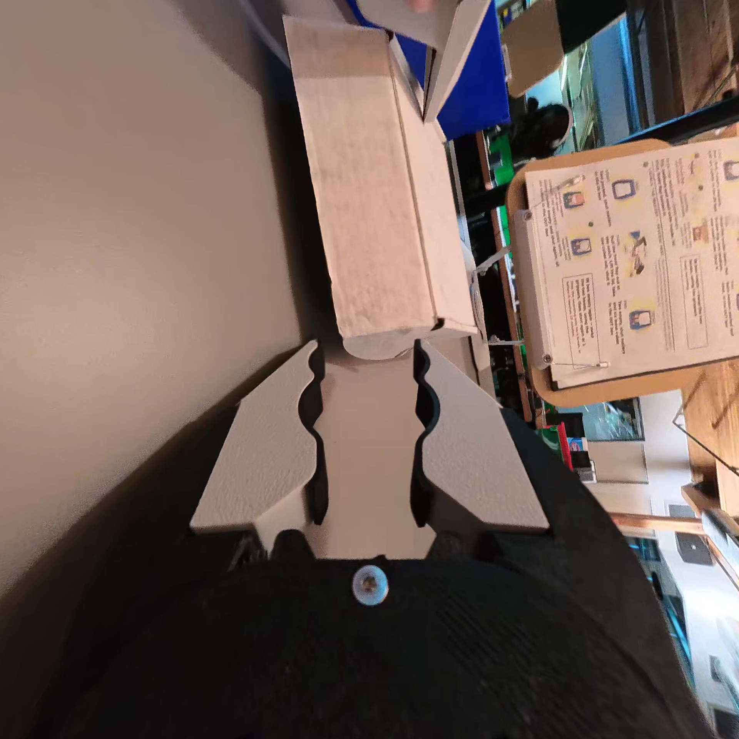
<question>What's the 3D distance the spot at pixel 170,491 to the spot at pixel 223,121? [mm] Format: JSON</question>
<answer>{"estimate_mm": 139}</answer>
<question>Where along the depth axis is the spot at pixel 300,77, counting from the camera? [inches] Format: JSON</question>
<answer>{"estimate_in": 5.6}</answer>
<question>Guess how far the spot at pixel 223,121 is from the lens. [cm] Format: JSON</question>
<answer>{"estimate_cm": 12.4}</answer>
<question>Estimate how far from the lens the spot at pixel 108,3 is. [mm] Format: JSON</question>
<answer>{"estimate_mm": 92}</answer>
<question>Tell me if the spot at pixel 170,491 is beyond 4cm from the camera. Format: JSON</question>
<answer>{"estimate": true}</answer>
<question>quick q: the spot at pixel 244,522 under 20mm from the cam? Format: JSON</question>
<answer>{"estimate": false}</answer>
